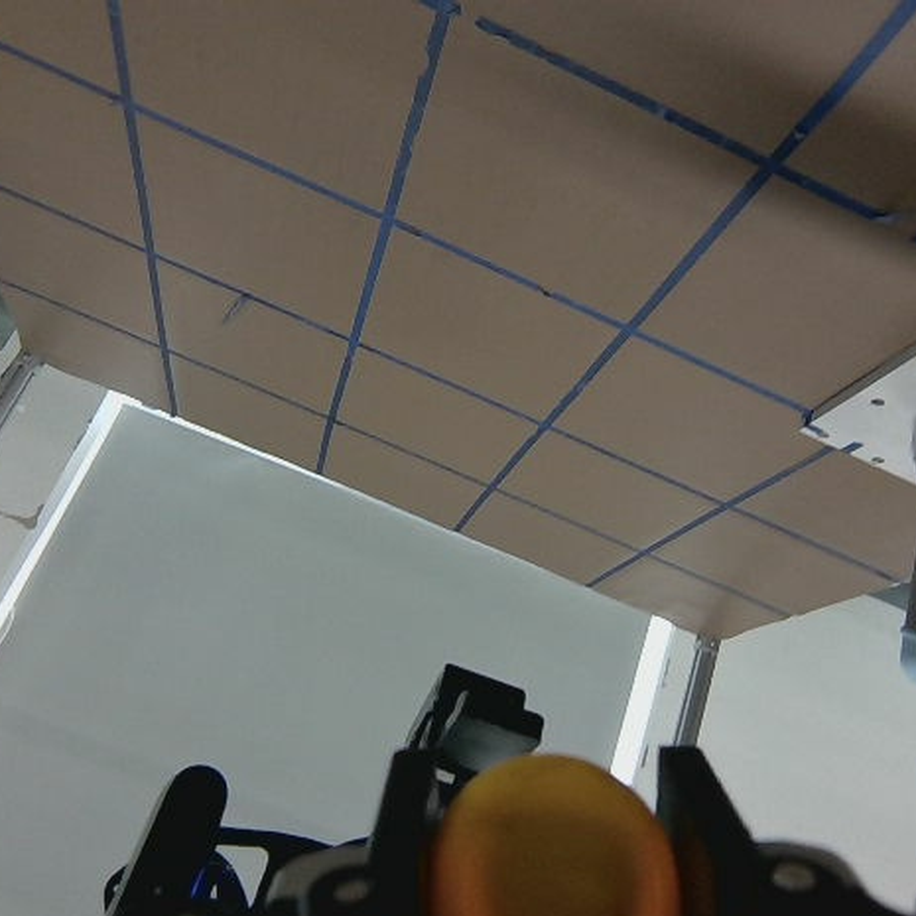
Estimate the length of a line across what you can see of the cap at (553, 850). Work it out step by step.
Actual span: about 3.5 cm
Endpoints: (434, 850), (670, 850)
Apparent span = 670 - 434 = 236 px
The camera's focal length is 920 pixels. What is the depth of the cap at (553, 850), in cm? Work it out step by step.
Distance = focal length * actual span / apparent span = 920 * 3.5 / 236 = 13.6 cm
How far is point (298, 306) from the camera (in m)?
0.997
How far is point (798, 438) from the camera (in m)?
0.909
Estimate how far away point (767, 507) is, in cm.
106.5
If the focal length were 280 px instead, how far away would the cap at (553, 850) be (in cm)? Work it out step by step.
Distance = focal length * actual span / apparent span = 280 * 3.5 / 236 = 4.2 cm
